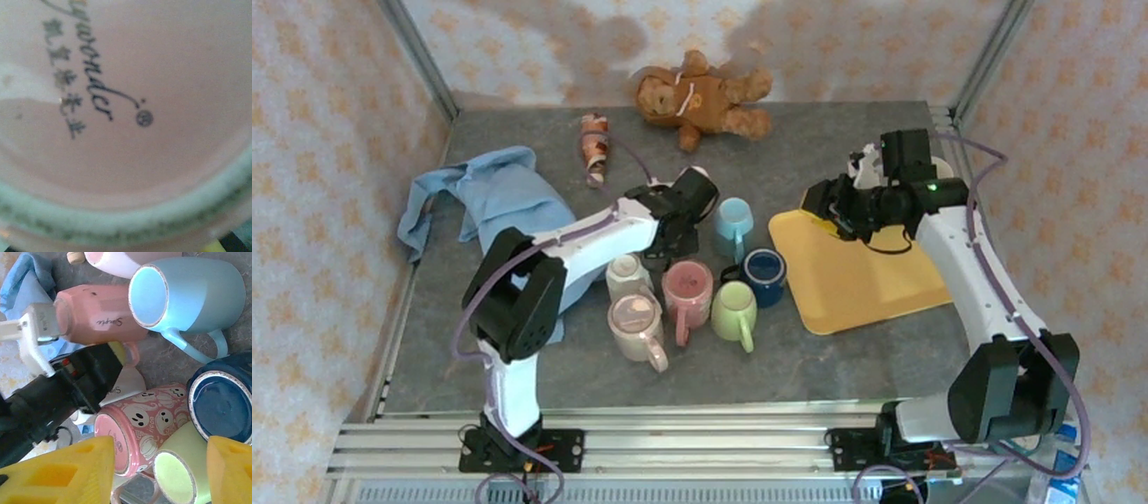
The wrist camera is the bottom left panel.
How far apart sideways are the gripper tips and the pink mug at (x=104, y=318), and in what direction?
I'd say 6.6cm to the left.
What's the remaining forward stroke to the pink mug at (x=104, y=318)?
22.0cm along the approach axis.
